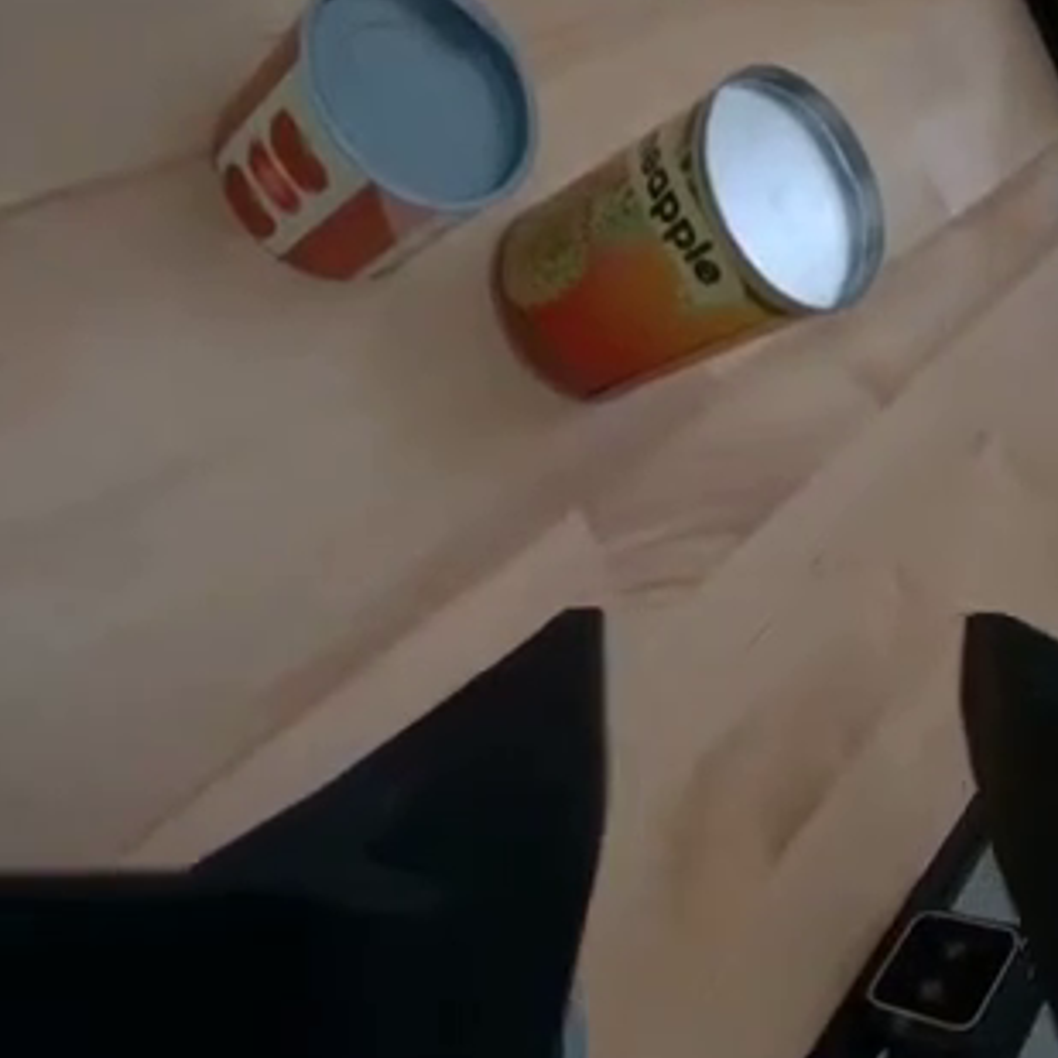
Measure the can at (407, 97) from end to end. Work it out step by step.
True size ≈ 8.2 cm
Edge pixels: (286, 259), (478, 4)
Size in pixels = √((478 - 286)² + (259 - 4)²) = 319 px
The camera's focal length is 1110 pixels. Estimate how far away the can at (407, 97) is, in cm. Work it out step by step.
Depth = focal length · true size / size in pixels = 1110 · 8.2 / 319 = 28.5 cm
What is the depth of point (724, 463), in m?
0.39
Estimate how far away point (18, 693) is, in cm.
23.8
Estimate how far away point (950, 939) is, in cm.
38.0
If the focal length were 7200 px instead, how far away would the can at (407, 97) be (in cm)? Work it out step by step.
Depth = focal length · true size / size in pixels = 7200 · 8.2 / 319 = 185.1 cm
